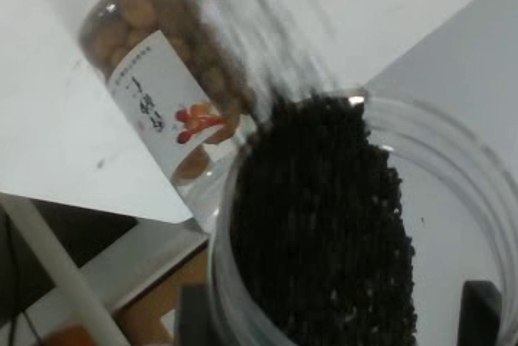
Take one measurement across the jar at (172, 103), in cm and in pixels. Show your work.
Real span ≈ 5.6 cm
Endpoints: (135, 127), (233, 64)
Span in pixels = √((233 - 135)² + (127 - 64)²) = 117 px
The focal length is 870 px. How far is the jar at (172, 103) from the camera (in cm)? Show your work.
Distance = focal length × real span / span in pixels = 870 × 5.6 / 117 = 41.6 cm
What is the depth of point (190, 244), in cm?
133.0
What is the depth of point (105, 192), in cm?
65.3
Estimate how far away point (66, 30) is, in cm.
42.7
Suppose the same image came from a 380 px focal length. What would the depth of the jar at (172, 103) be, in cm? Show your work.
Distance = focal length × real span / span in pixels = 380 × 5.6 / 117 = 18.2 cm
